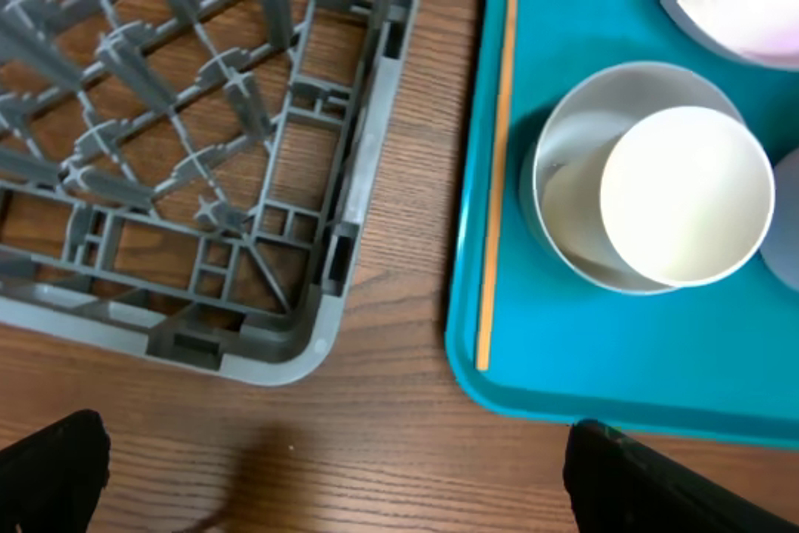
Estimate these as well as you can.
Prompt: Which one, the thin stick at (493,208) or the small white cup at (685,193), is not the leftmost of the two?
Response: the small white cup

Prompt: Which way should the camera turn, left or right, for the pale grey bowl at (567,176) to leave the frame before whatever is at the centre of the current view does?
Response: left

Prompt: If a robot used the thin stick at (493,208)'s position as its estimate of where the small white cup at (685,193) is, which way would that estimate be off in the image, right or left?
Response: left

